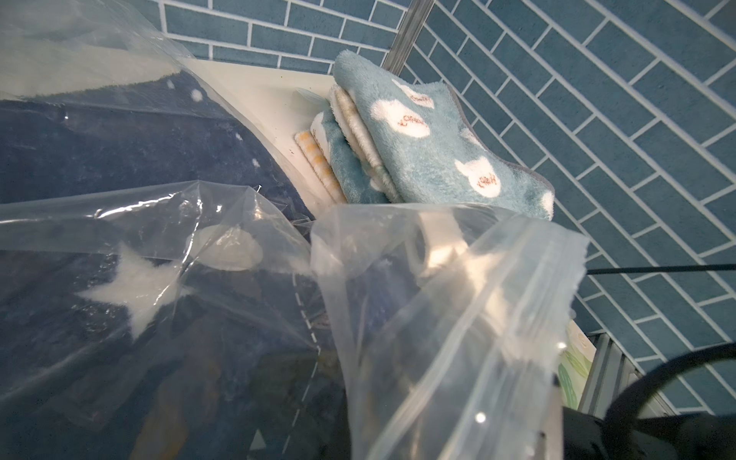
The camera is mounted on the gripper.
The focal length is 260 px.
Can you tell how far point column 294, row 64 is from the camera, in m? 0.510 m
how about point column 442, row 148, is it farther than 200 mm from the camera yes
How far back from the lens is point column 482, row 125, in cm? 55.2 cm
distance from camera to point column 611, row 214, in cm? 44.2 cm
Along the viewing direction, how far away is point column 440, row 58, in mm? 570 mm
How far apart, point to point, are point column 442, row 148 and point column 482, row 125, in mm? 334 mm
